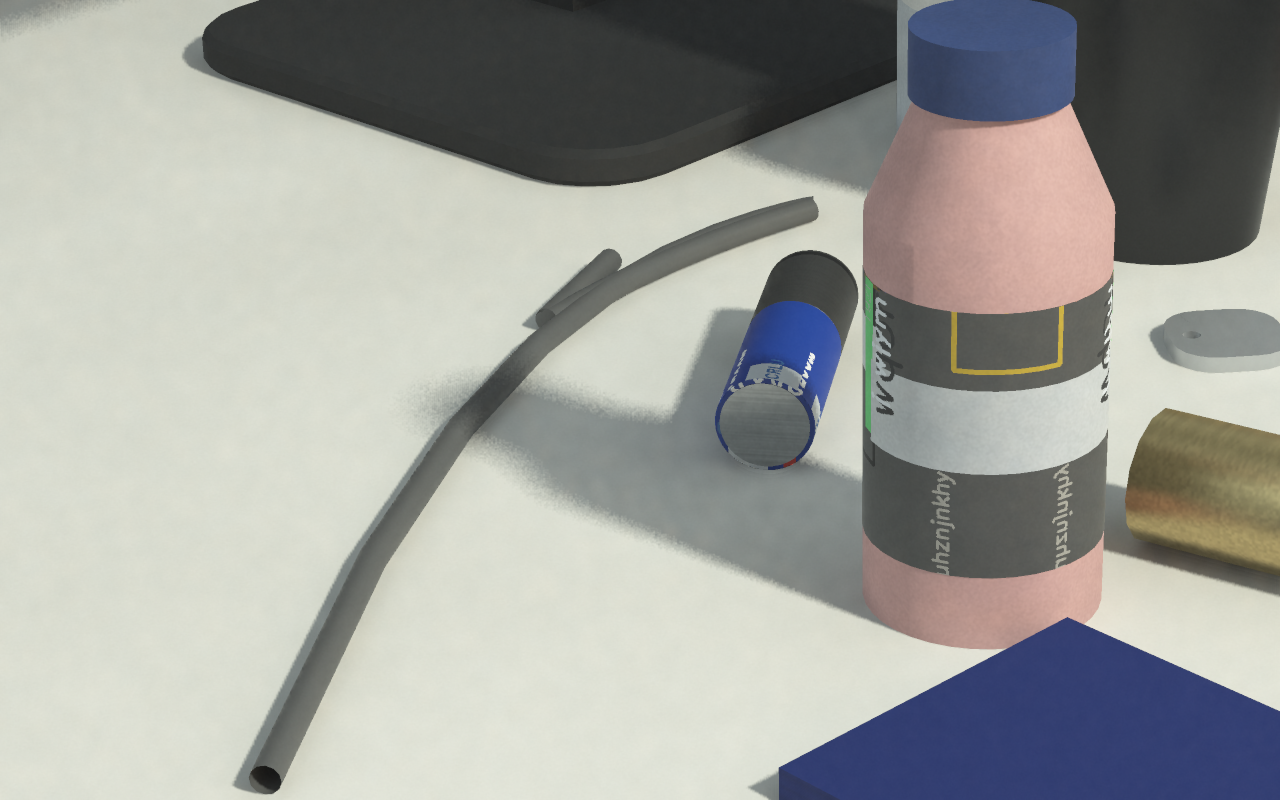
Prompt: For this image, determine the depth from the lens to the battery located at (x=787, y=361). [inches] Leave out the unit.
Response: 27.3

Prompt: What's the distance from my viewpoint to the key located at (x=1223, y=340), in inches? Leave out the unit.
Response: 29.1

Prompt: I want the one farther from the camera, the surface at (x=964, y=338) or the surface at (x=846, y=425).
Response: surface at (x=846, y=425)

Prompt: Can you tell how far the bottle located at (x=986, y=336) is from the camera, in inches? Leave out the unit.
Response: 23.5

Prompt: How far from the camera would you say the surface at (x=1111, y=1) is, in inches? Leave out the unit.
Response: 29.8

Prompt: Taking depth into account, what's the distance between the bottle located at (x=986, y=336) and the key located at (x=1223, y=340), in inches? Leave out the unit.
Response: 6.2

